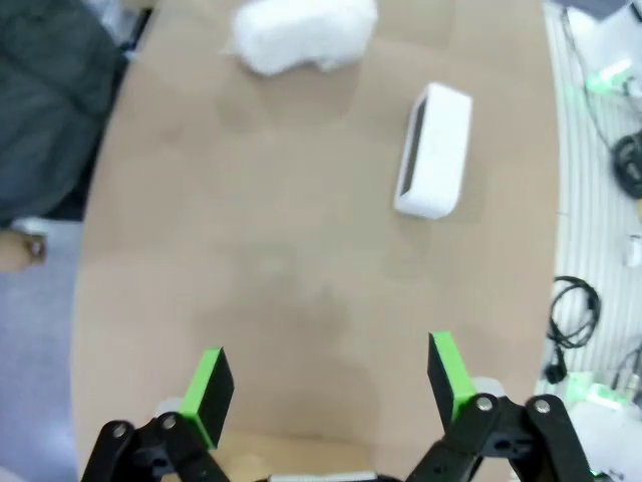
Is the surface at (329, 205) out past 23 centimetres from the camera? yes
